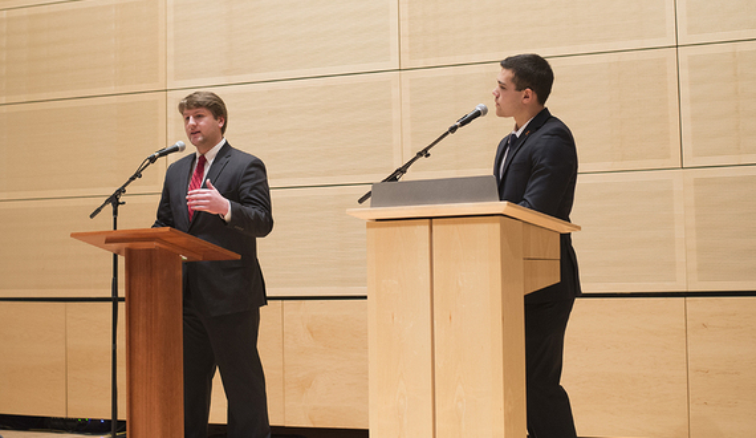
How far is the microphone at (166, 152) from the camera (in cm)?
274.4
